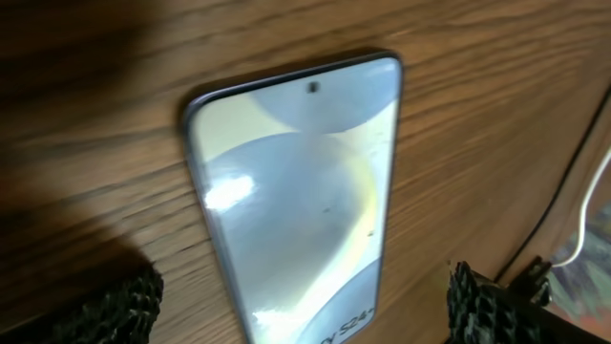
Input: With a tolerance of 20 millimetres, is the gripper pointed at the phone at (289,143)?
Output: No.
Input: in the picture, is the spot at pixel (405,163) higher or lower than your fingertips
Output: Higher.
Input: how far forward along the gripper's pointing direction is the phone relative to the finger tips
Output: 19 millimetres.
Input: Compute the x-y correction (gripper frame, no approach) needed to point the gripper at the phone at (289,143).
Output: Left 4 millimetres, up 38 millimetres.
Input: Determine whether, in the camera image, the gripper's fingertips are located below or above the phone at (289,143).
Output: Below.
